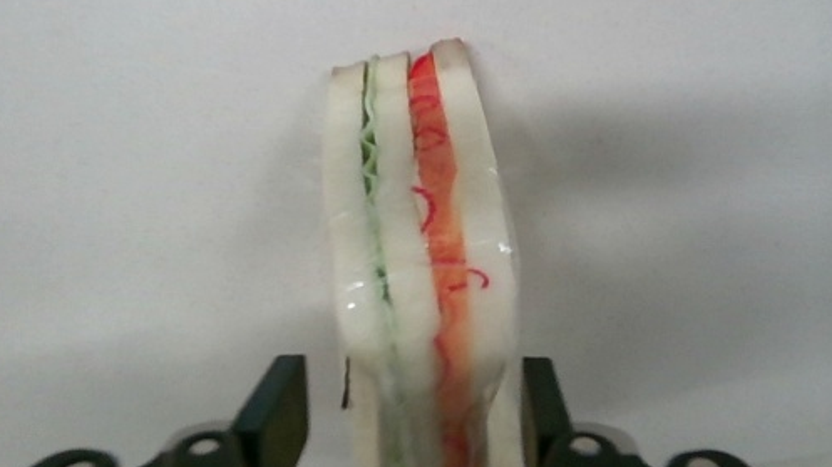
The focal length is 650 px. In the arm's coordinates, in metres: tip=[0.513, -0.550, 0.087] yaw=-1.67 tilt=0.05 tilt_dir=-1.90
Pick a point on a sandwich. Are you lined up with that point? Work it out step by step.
Sandwich: at (424, 322)
Spot straight below the gripper: (416, 385)
Error right in the picture ≈ 0.002 m
Error up in the picture ≈ 0.018 m
Picture right, in the arm's axes = (cos(yaw), sin(yaw)) = (cos(-1.67), sin(-1.67)) = (-0.099, -0.995)
Picture up, in the arm's axes = (-sin(yaw), cos(yaw)) = (0.995, -0.099)
Move = error right * picture right + error up * picture up = 0.002 * (-0.099, -0.995) + 0.018 * (0.995, -0.099) = (0.018, -0.004) m
Goal = tip + move = (0.513, -0.550) + (0.018, -0.004) = (0.531, -0.554) m
Distance to move = sqrt(0.018^2 + (-0.004)^2) = 0.018 m
Lined up (within 0.02 m)? 0.018 < 0.02, so yes
